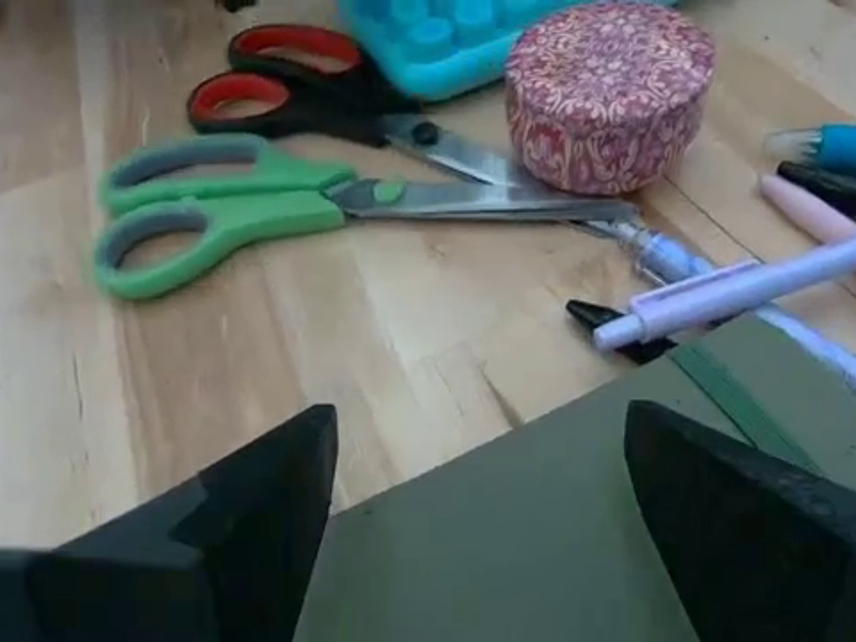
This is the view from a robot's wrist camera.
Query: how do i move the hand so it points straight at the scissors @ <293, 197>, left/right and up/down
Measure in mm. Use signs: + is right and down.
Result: [-59, -26]
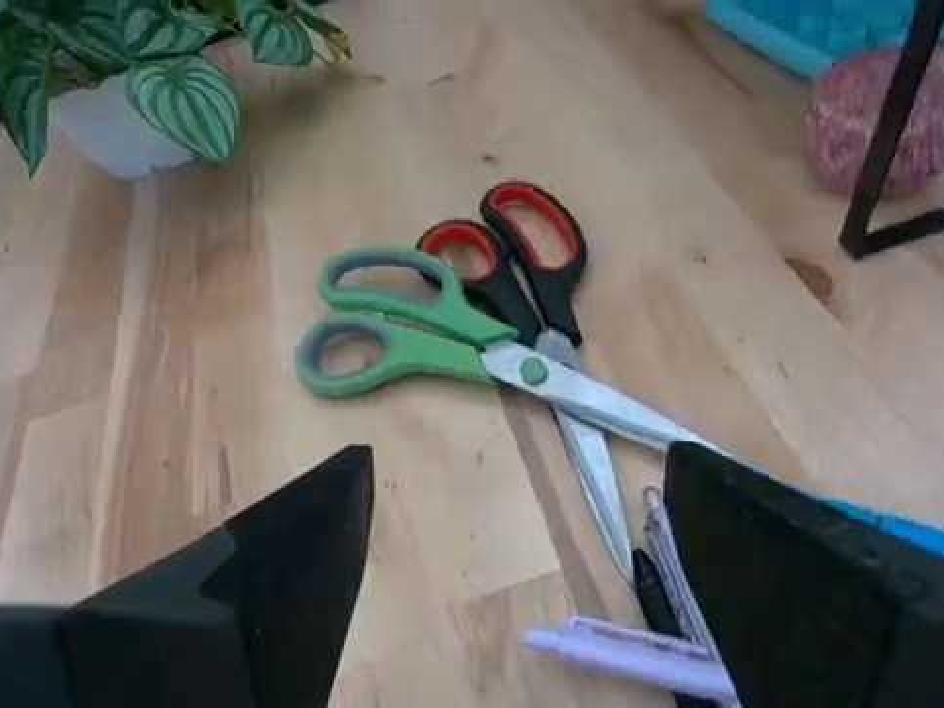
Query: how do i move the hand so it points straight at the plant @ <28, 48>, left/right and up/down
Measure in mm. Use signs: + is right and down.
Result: [-229, -92]
